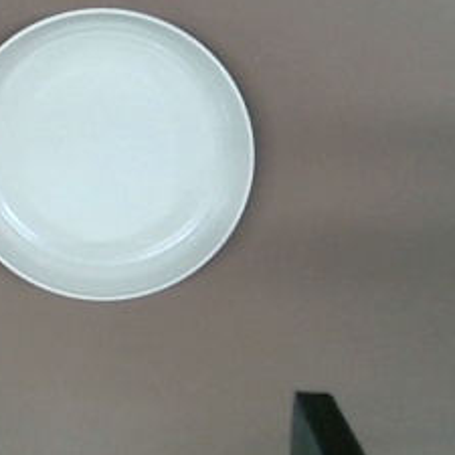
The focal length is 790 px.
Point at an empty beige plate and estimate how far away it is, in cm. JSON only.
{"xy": [106, 154], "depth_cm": 53.3}
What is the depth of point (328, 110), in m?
0.53
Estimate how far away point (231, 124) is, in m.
0.51
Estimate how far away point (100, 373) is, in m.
0.57
